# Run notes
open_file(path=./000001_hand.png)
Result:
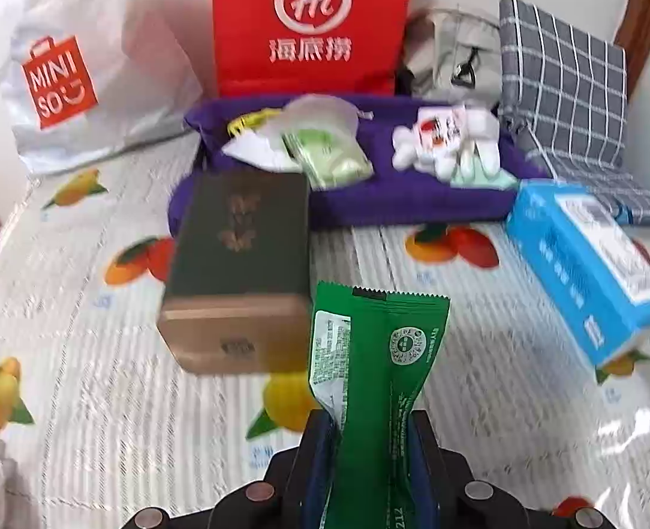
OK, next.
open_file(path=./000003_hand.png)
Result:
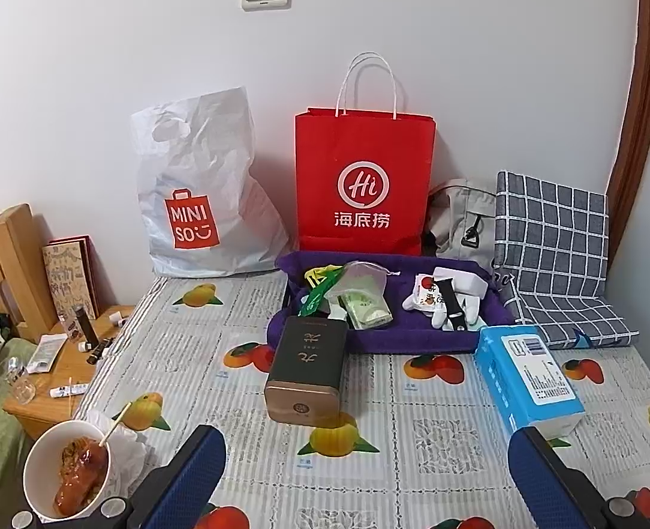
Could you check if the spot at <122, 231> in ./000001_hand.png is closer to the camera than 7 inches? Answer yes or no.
No.
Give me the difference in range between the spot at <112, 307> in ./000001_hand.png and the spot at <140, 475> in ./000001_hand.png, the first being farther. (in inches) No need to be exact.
3 inches.
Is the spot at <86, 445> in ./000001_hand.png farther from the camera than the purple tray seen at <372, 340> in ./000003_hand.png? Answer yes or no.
No.
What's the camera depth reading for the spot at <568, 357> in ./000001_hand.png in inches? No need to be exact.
9 inches.
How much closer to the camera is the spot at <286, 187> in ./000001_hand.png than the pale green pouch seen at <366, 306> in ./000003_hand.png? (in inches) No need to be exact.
11 inches.
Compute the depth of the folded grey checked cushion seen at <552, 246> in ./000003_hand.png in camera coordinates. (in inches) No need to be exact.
23 inches.
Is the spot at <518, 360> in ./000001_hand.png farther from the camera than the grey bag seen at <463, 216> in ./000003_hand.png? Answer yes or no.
No.
